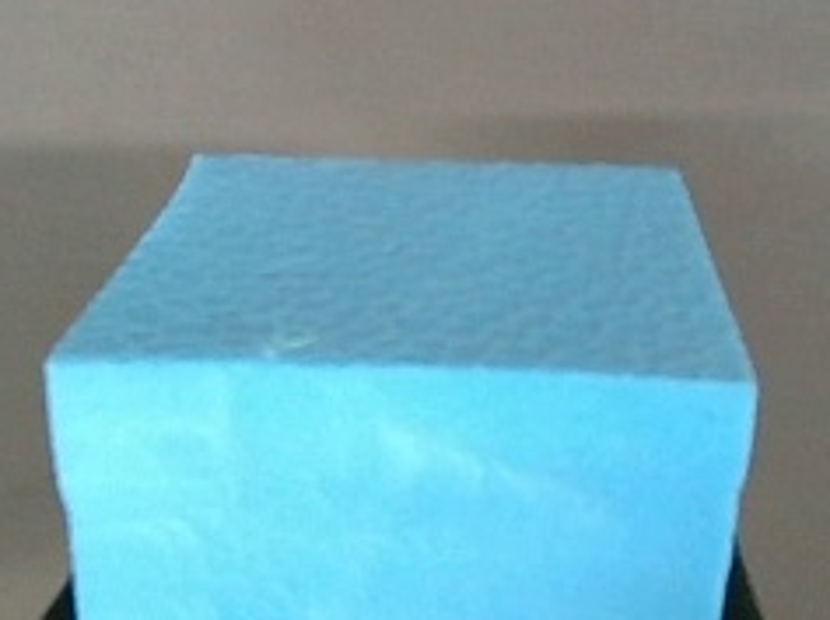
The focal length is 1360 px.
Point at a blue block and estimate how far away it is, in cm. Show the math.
Pixel: (404, 422)
Edge pixels: (71, 544), (729, 559)
Apparent size = √((729 − 71)² + (559 − 544)²) = 658 px
Physical size ≈ 5.7 cm
Distance = focal length × physical size ÷ apparent size = 1360 × 5.7 ÷ 658 = 11.8 cm
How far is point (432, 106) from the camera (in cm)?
25.8
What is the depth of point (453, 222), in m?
0.15
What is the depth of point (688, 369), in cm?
11.7
